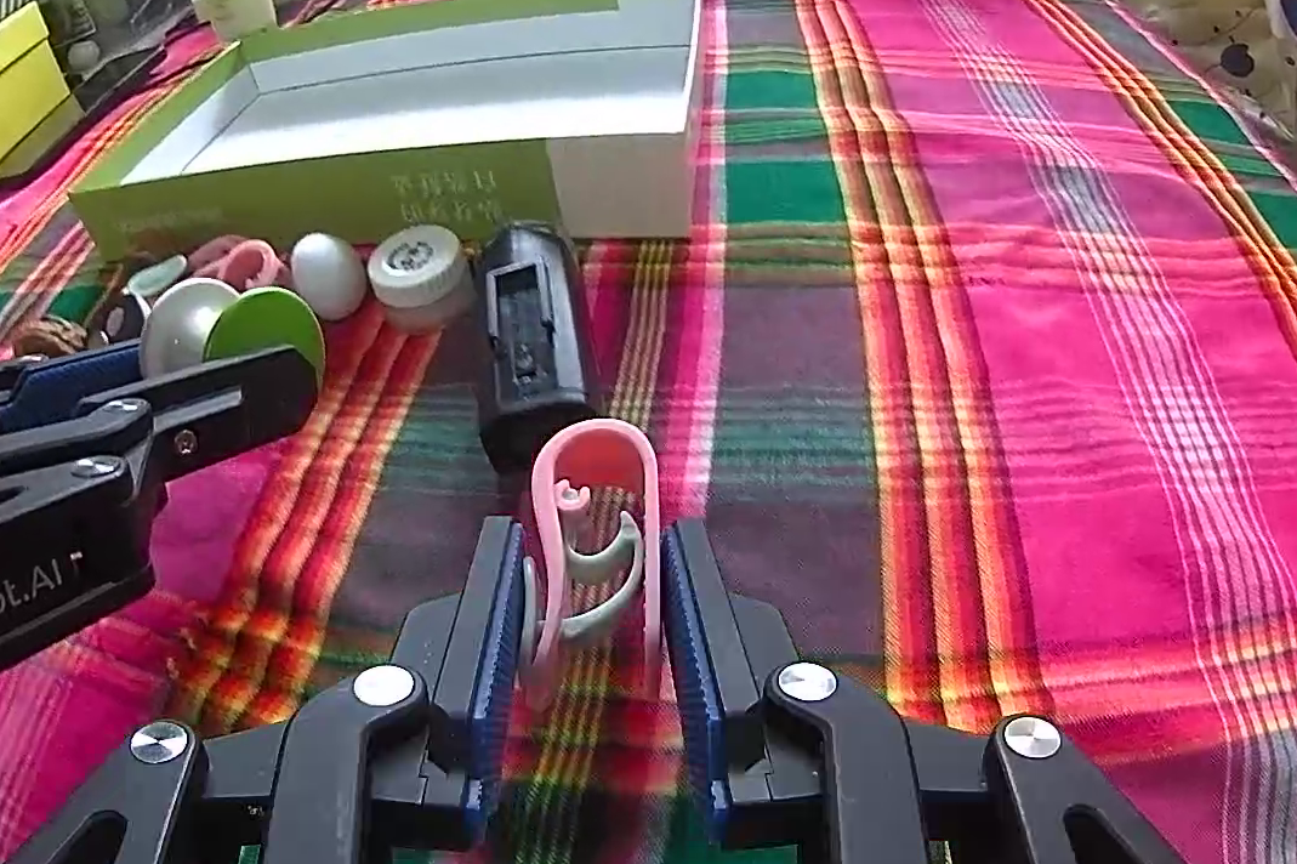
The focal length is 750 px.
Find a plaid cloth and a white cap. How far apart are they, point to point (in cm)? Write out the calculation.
Plaid cloth: at (1011, 375), depth ≈ 16.2 cm
White cap: at (417, 266), depth ≈ 19.8 cm
Offset in the image plane ≈ 15.2 cm
Depth offset = 19.8 − 16.2 = 3.6 cm
Total distance = √(offset in the image plane² + depth offset²) = √(15.2² + 3.6²) = 15.6 cm
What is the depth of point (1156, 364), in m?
0.15
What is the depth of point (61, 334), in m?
0.20
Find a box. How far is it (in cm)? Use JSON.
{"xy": [545, 101], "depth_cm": 29.5}
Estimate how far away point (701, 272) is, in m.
0.21
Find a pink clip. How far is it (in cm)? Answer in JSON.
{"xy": [606, 452], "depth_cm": 12.9}
